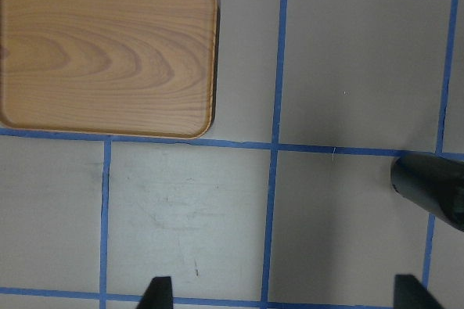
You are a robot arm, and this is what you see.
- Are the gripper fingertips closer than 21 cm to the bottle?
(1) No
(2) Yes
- (1)
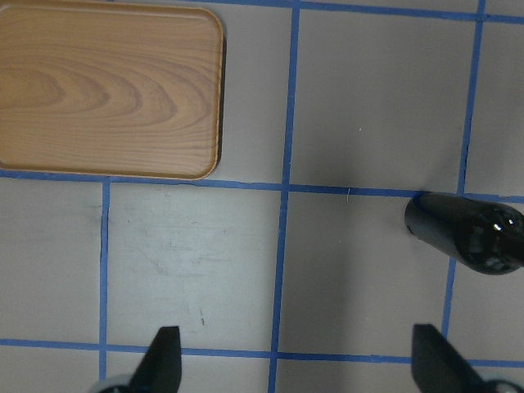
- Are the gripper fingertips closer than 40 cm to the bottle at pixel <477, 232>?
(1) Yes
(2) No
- (1)
